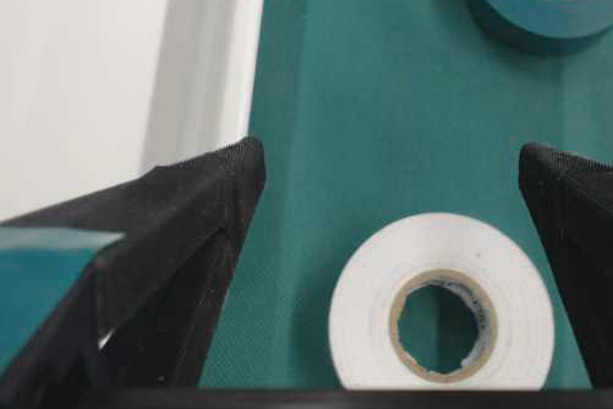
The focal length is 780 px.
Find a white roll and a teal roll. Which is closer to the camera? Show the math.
White roll: pixel (453, 252), depth ≈ 26.7 cm
Teal roll: pixel (542, 17), depth ≈ 30.2 cm
Comparison: 26.7 < 30.2
Closer to the camera: white roll
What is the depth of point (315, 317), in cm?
27.1
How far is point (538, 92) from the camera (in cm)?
31.0
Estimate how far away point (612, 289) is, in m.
0.134
